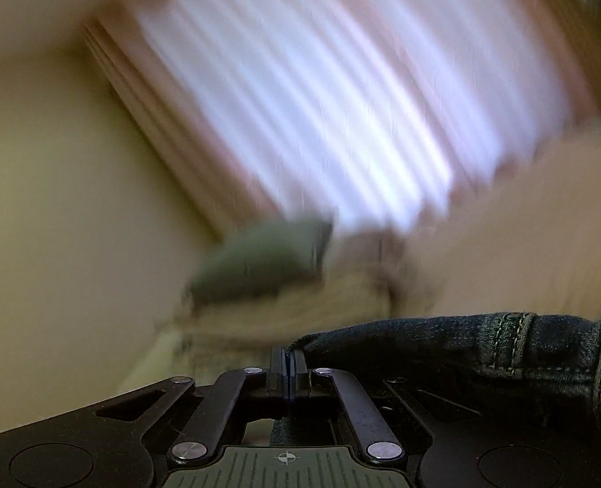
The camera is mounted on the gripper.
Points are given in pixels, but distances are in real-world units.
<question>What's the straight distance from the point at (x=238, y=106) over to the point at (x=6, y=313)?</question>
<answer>121.5 cm</answer>
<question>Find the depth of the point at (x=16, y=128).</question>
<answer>77.0 cm</answer>
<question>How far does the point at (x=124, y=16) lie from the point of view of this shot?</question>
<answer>99.1 cm</answer>
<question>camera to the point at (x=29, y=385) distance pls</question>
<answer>70.3 cm</answer>
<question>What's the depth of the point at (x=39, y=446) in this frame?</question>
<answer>4.1 cm</answer>
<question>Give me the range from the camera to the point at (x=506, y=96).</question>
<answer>104.4 cm</answer>
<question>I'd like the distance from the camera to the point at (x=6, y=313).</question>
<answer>70.6 cm</answer>
